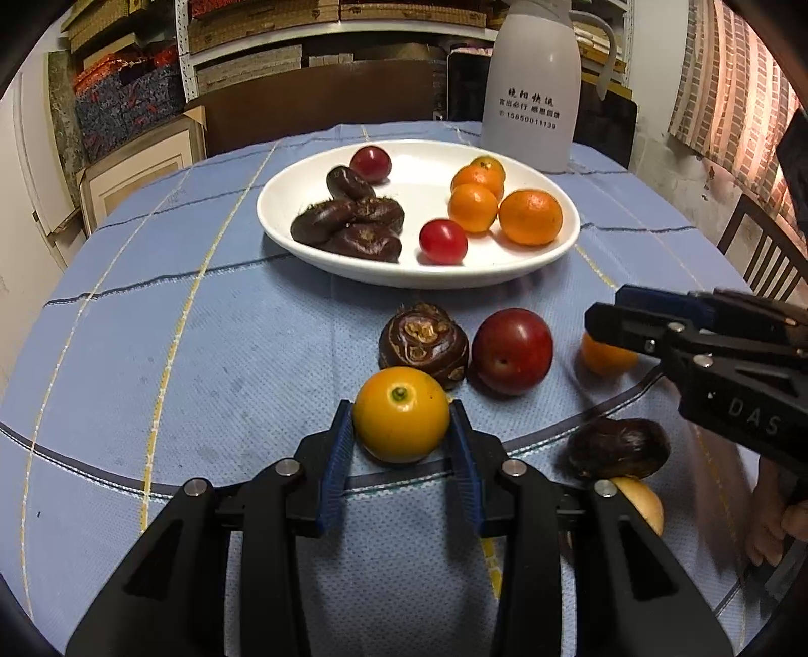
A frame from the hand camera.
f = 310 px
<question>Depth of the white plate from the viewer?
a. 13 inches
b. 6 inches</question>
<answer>b</answer>
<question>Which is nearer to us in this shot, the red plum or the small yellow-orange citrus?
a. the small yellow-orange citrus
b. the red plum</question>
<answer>a</answer>
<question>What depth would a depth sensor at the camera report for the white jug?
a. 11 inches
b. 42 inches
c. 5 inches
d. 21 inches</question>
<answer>a</answer>
